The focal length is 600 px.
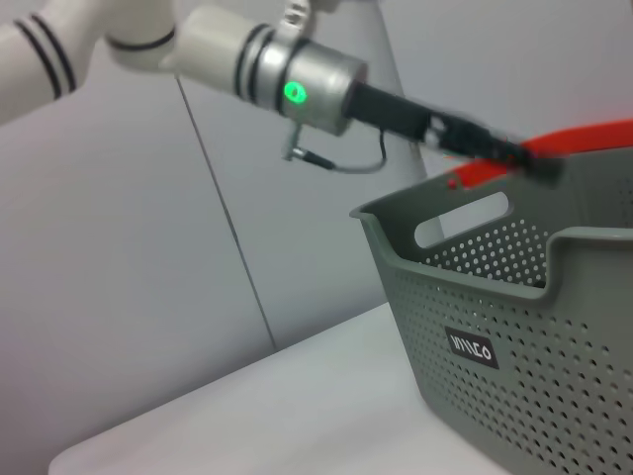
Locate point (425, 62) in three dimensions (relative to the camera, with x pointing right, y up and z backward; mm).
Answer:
(140, 240, -817)

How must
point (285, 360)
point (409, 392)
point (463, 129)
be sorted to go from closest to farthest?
point (463, 129)
point (409, 392)
point (285, 360)

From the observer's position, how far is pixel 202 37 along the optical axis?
0.429m

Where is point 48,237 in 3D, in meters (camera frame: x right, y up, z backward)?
(-0.352, 0.003, -0.777)

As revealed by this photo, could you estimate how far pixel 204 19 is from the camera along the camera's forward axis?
1.416ft

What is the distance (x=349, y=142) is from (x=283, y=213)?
146 mm

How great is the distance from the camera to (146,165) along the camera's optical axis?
2.646 feet

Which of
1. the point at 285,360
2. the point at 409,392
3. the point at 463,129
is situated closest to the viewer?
the point at 463,129

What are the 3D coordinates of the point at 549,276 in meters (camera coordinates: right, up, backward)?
(0.114, -0.019, -0.303)

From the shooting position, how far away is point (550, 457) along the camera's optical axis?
37.1 centimetres

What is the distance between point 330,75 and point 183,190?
1.506 ft

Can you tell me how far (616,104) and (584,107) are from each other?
41 mm

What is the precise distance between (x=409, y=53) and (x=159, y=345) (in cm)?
53.8

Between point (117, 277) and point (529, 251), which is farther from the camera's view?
point (117, 277)

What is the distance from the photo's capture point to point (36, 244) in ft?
2.537

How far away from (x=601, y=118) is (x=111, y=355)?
0.665 m

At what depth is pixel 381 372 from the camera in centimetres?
66.7

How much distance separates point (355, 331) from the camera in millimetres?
818

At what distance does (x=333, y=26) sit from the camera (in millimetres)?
861

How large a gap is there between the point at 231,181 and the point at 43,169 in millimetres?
240

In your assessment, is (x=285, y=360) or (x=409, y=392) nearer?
(x=409, y=392)

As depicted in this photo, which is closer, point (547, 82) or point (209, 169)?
point (547, 82)

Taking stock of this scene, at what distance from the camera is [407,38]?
834mm
